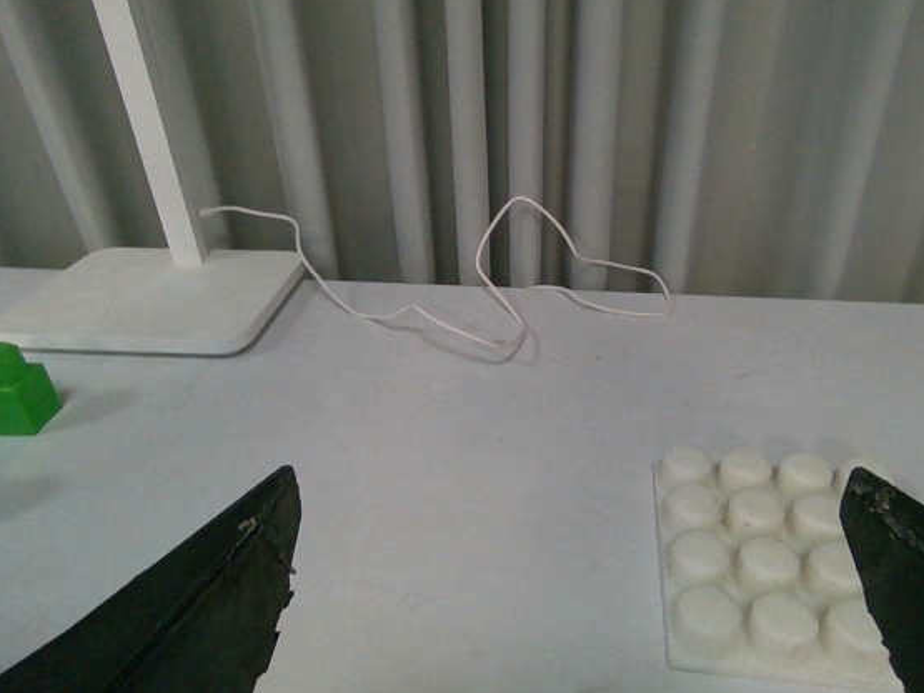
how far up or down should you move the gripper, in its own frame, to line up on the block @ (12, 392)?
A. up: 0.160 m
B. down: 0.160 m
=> B
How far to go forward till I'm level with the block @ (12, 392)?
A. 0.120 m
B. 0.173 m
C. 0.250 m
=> C
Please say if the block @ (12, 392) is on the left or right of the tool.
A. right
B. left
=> B
